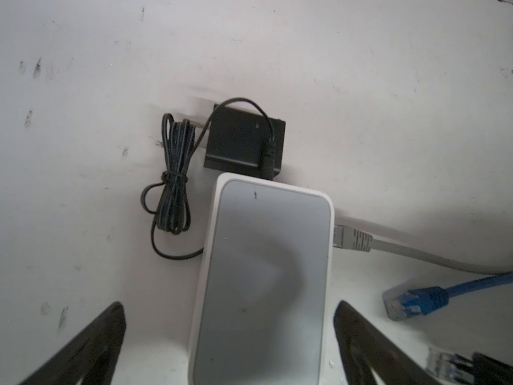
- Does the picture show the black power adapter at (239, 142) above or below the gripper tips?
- above
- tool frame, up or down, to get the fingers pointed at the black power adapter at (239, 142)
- up
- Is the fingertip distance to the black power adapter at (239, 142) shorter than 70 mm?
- no
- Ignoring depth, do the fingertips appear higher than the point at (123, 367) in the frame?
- yes
